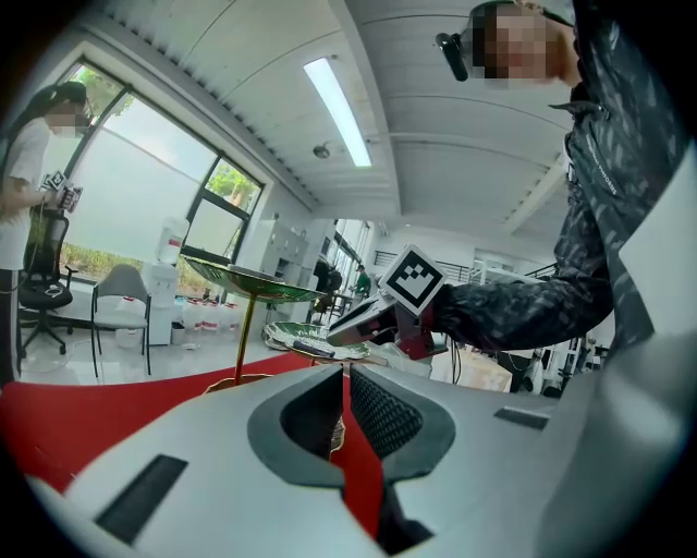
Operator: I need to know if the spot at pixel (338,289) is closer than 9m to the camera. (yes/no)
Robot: Yes.
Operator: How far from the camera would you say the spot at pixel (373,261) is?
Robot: It's 4.64m away.
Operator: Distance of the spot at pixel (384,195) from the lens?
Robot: Approximately 2.70m.
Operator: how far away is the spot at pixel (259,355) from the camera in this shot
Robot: That's 1.93m.
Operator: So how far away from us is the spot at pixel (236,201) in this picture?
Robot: 2.28m or so.
